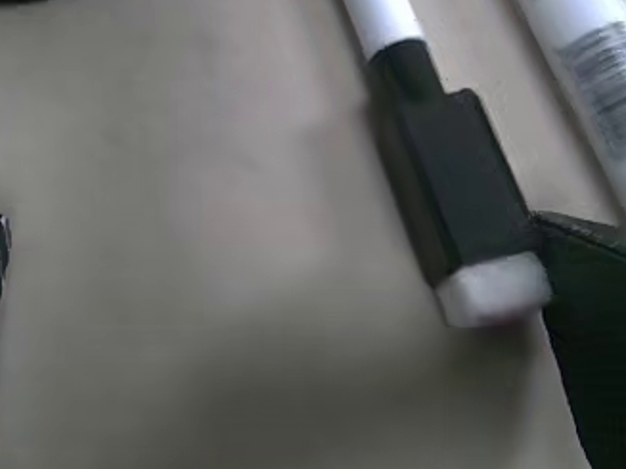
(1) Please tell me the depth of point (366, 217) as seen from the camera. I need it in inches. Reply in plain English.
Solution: Seen from the camera, point (366, 217) lies at a depth of 4.2 inches.
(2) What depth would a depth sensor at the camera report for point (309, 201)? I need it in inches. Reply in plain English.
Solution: The depth of point (309, 201) is 4.2 inches.
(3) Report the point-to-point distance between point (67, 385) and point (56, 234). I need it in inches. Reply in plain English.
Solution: The segment joining point (67, 385) and point (56, 234) has a length of 0.8 inches.
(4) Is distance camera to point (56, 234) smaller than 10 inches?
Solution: Yes.
